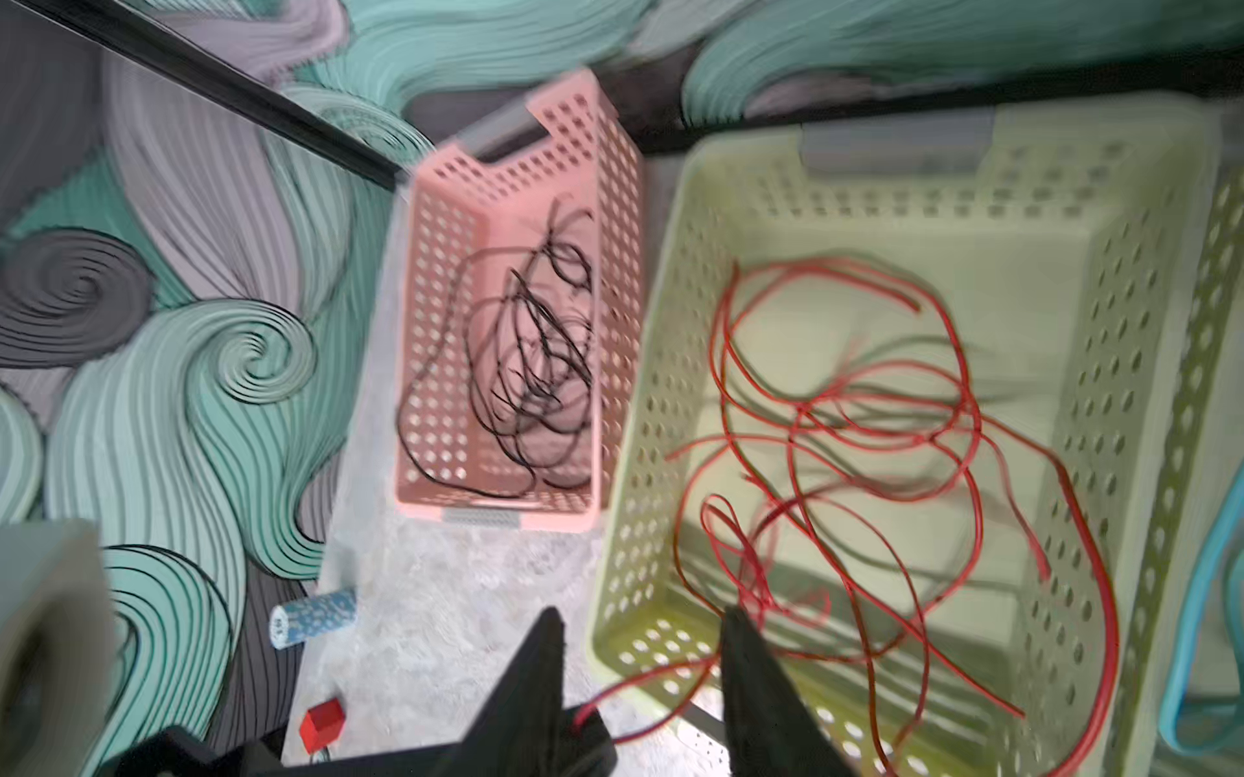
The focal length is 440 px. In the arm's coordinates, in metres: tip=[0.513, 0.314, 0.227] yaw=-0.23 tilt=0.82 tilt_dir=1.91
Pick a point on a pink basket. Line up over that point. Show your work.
Pink basket: pixel (431, 336)
Going straight down, the gripper lands at: (801, 529)
Error right in the image ≈ -0.304 m
Error up in the image ≈ 0.149 m
Image right, in the arm's axes = (cos(yaw), sin(yaw)) = (cos(-0.23), sin(-0.23)) = (0.974, -0.228)
Image up, in the arm's axes = (-sin(yaw), cos(yaw)) = (0.228, 0.974)
Move = error right * image right + error up * image up = -0.304 * (0.974, -0.228) + 0.149 * (0.228, 0.974) = (-0.262, 0.214) m
New position = tip + move = (0.513, 0.314) + (-0.262, 0.214) = (0.251, 0.528) m
Length of the move = sqrt((-0.262)^2 + 0.214^2) = 0.338 m
Already lined up (within 0.02 m)? 0.338 >= 0.02, so no
